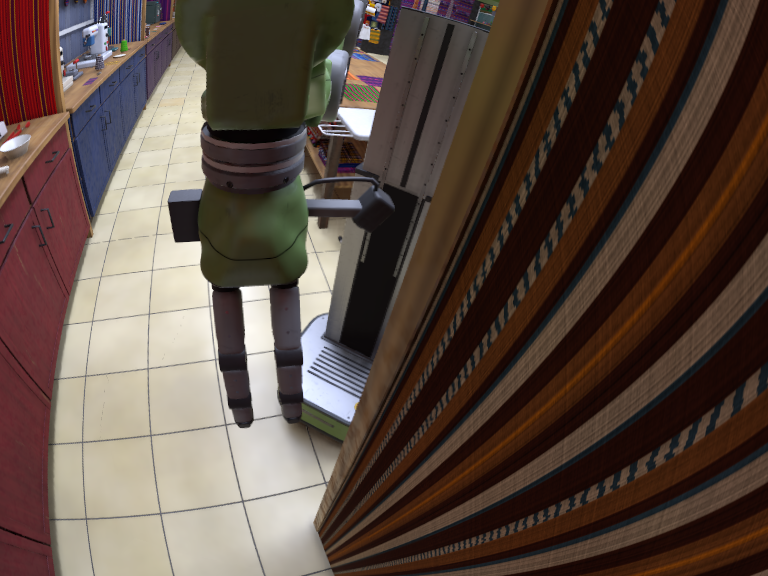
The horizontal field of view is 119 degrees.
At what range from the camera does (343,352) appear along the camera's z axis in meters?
1.444

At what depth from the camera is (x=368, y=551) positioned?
0.549 m

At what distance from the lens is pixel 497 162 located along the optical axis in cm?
19.5

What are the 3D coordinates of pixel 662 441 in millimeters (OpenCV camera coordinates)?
(118, 65, 116)

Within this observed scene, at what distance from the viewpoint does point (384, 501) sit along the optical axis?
0.433m

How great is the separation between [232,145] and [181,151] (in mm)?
3349

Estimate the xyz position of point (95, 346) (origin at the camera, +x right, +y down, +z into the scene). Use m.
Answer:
(-1.389, 0.282, 1.385)

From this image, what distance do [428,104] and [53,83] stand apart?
192.1 cm

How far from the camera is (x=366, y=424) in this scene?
44.1cm

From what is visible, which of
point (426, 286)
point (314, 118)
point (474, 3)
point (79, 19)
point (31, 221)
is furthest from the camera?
point (474, 3)

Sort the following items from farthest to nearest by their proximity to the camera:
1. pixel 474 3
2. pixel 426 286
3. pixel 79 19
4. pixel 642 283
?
pixel 474 3, pixel 79 19, pixel 426 286, pixel 642 283

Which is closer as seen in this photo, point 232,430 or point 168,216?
point 232,430

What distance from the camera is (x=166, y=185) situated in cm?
239.0

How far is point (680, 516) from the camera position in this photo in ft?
0.334

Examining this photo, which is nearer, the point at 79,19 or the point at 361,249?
the point at 361,249

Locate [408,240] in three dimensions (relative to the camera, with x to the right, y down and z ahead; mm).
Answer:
(69, -134, 1037)

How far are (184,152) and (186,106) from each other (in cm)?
136.7

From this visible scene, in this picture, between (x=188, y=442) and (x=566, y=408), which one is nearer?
(x=566, y=408)

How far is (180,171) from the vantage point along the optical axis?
8.395 ft

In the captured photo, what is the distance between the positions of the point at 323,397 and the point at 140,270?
1.357 metres

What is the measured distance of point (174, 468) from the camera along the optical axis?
1.148 meters

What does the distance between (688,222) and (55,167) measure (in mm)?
2160

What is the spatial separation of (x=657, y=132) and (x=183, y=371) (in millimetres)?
1732
